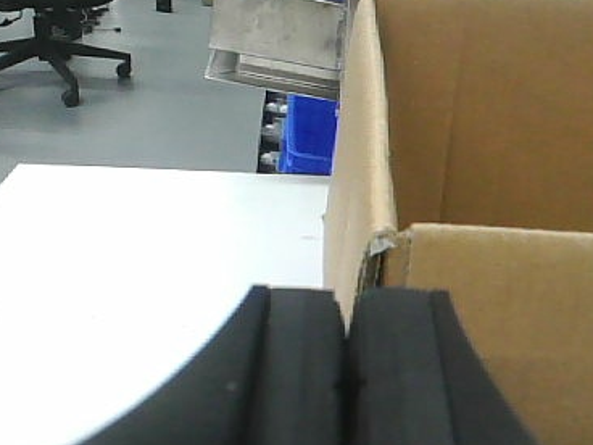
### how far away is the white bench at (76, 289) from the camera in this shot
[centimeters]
Its depth is about 63.7 cm.

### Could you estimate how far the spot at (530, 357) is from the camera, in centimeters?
It's roughly 18.5 cm from the lens.

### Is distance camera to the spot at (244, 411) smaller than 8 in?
yes

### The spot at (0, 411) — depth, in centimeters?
The camera is 51.8 cm from the spot at (0, 411).

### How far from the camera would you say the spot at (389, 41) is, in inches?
That's 17.0 in.

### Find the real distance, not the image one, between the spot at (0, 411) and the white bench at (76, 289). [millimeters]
Straight line: 137 mm.

